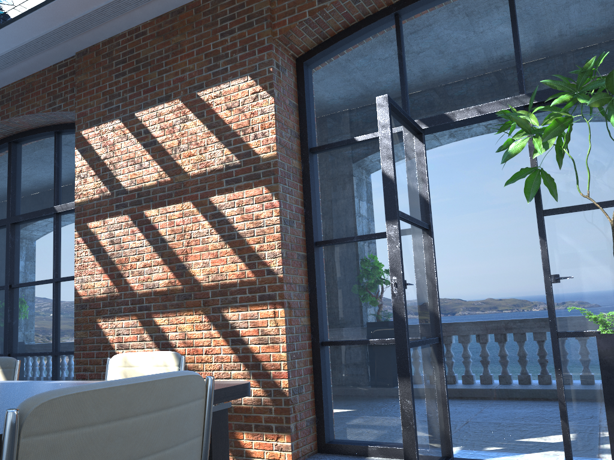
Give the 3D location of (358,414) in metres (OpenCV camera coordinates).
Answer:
(0.40, 1.29, 4.19)

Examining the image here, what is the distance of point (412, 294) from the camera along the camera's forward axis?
11.5 feet

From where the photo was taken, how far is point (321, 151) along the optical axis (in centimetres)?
458

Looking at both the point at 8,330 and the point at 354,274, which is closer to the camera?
the point at 354,274

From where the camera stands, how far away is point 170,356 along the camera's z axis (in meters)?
2.69

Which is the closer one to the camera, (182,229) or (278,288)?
(278,288)

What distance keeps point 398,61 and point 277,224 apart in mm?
1634

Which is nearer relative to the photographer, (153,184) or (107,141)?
(153,184)

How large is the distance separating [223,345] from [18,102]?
402 cm

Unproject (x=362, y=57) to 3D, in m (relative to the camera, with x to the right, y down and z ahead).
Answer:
(0.47, -1.63, 4.47)

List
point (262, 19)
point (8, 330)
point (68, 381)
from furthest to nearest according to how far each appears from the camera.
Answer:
point (8, 330)
point (262, 19)
point (68, 381)

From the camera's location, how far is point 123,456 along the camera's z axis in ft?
3.64

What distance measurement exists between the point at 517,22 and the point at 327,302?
8.40ft

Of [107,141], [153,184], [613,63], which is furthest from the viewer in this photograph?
[107,141]

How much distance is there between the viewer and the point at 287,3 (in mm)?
4355

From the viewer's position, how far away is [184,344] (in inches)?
177

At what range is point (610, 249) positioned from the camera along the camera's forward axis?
3454mm

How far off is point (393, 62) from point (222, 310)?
246 cm

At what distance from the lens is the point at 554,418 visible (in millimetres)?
5067

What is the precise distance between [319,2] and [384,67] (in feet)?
2.37

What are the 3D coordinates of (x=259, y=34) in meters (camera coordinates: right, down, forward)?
(-0.40, -1.81, 4.43)

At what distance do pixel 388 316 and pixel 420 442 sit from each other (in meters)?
1.08

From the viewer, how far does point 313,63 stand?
15.4 ft
